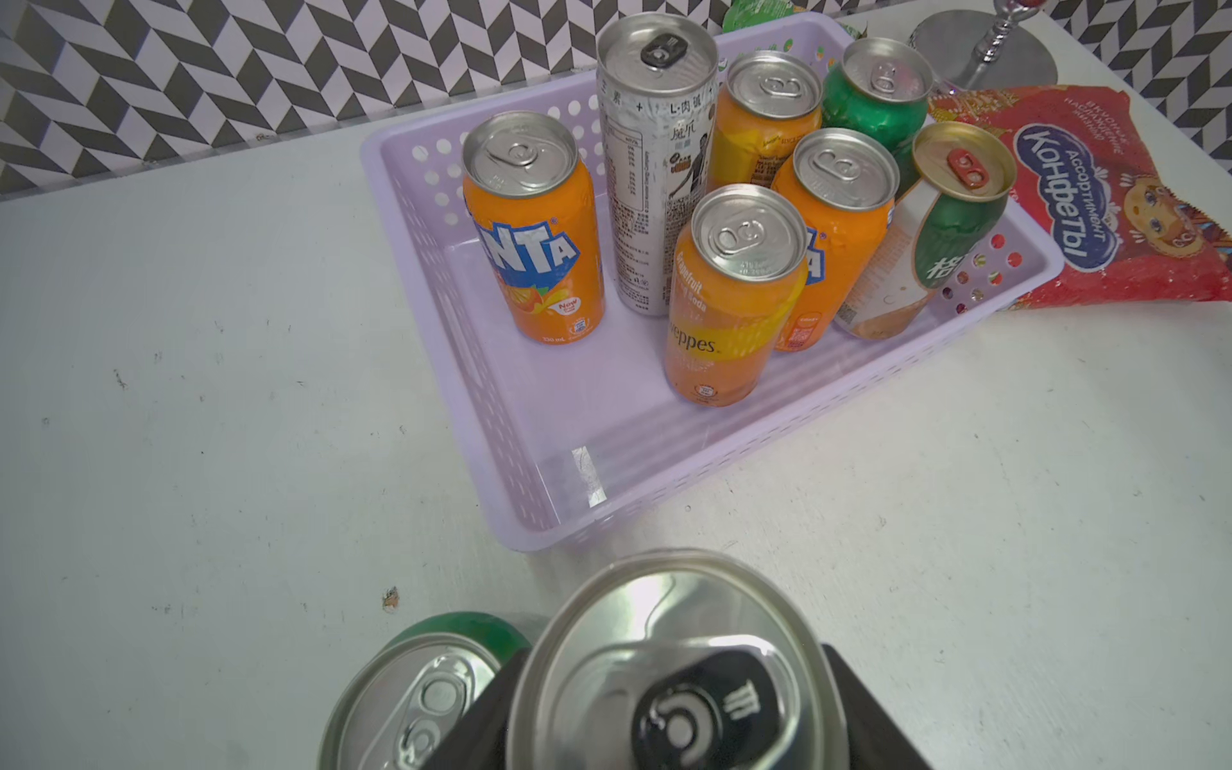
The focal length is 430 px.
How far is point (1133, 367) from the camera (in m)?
0.329
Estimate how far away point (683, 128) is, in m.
0.198
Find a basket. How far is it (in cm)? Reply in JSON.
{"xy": [480, 400], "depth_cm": 21.6}
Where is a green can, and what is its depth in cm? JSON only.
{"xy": [412, 687], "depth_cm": 12.5}
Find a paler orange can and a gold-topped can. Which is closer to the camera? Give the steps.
Paler orange can: at (733, 294), depth: about 19.7 cm
Gold-topped can: at (947, 199), depth: about 22.4 cm
Depths: 19.7 < 22.4
Answer: paler orange can
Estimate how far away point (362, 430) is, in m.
0.274
